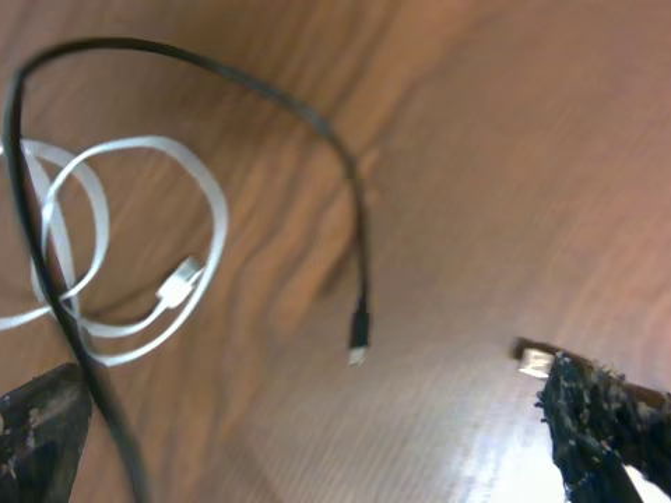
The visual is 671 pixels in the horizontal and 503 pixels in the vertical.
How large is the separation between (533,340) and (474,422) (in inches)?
2.14

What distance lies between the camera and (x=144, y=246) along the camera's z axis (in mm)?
261

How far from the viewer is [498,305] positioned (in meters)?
0.25

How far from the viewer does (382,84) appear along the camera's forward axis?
252 mm

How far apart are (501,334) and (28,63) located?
0.32 metres

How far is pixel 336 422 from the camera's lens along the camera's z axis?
254 millimetres

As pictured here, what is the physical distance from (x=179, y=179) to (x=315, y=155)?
8.1 centimetres

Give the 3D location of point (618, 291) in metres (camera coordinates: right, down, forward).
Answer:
(0.147, 0.021, 0.244)

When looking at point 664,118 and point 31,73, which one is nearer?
point 664,118

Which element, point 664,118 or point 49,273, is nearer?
point 664,118

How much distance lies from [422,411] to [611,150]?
0.560ft

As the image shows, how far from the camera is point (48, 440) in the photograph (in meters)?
0.07

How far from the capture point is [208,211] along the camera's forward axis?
0.849 ft

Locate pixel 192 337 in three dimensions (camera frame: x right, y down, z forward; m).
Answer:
(-0.084, 0.050, 0.259)

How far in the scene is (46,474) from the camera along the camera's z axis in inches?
3.04

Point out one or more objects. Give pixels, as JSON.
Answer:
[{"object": "white cable", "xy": [181, 287]}]

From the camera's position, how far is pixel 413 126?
25.1cm
